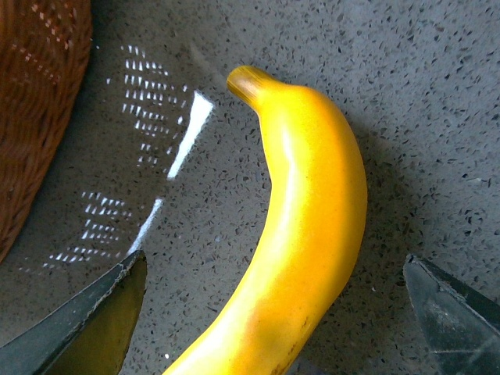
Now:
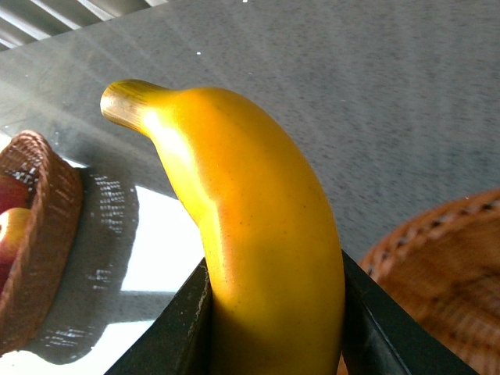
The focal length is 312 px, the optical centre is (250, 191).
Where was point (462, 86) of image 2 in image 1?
out of view
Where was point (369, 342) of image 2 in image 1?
on the gripper
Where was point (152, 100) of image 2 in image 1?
moved
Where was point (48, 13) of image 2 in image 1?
out of view
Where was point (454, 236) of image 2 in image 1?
out of view
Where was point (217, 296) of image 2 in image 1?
moved
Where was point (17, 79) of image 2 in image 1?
out of view
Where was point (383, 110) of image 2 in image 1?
out of view
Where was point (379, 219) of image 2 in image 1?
out of view
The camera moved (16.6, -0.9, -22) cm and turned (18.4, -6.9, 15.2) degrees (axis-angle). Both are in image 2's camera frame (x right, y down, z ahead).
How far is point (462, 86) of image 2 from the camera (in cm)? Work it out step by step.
Same point in image 1: out of view, so can't triangulate
Estimated depth ≈ 22.8 cm
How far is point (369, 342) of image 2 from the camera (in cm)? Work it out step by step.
Same point in image 1: it moves with the camera, so can't triangulate
Estimated depth ≈ 7.3 cm
